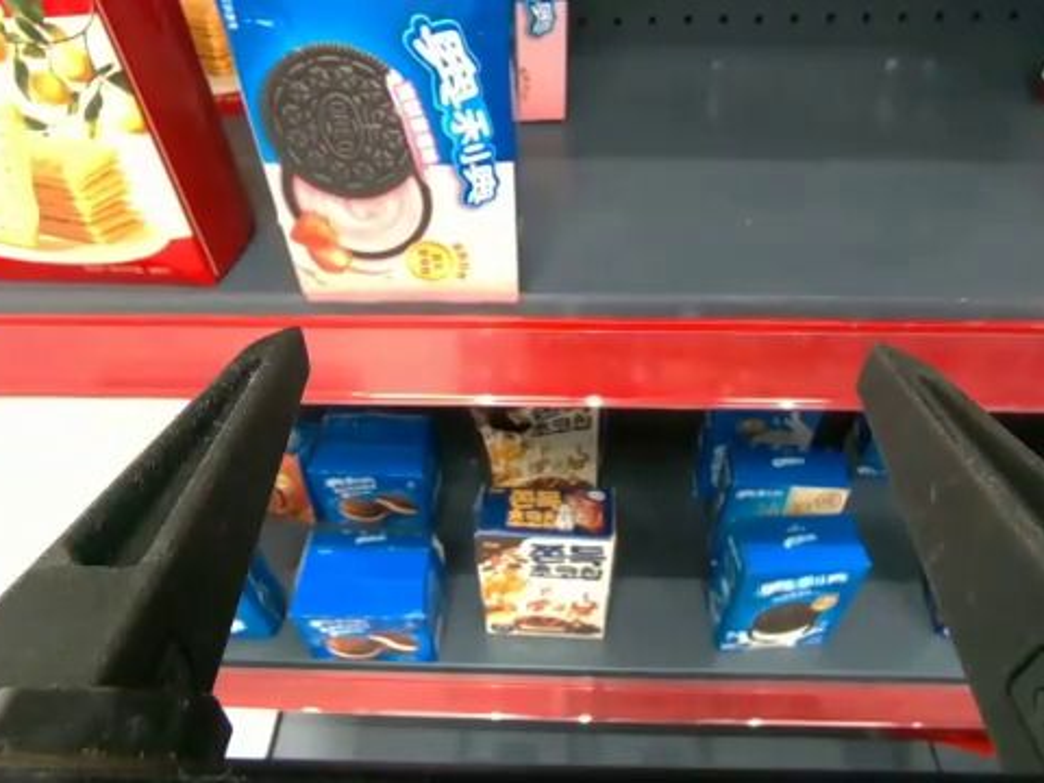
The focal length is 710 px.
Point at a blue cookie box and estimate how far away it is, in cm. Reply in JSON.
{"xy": [375, 460], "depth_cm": 63.0}
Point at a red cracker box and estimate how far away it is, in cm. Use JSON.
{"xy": [35, 164], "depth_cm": 19.9}
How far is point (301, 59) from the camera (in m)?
0.17
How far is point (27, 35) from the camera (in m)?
0.18
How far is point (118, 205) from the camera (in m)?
0.21
